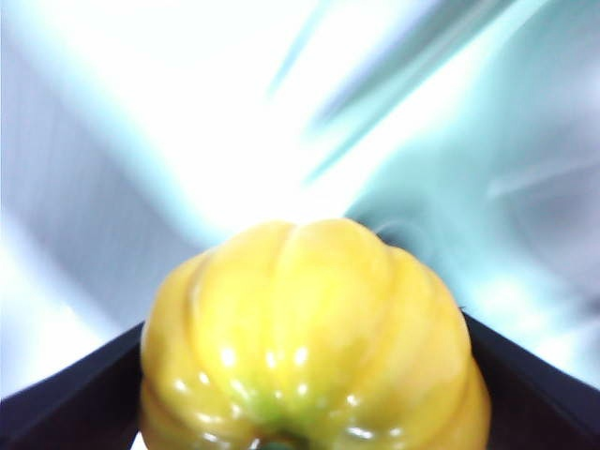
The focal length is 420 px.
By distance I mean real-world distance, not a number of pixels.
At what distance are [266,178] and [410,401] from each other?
0.122 m

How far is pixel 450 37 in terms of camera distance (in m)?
0.174

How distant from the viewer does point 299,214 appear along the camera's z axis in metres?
0.213

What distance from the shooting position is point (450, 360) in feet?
0.281

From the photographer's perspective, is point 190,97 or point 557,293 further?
point 557,293

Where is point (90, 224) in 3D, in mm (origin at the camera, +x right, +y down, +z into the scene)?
(-147, 1, 288)

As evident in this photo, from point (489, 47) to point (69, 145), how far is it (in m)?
0.250

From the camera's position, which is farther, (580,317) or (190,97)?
(580,317)

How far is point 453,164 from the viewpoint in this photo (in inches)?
7.85

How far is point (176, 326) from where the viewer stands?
3.59 inches

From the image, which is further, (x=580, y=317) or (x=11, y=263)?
(x=11, y=263)

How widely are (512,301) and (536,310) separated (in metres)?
0.012

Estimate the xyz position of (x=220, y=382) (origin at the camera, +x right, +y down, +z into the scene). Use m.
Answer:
(-0.017, 0.031, 0.083)

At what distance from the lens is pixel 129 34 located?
0.550ft

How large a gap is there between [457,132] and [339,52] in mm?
69

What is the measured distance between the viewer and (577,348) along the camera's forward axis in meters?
0.212

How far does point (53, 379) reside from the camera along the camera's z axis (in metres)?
0.086

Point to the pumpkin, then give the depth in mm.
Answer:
(313, 343), 79 mm
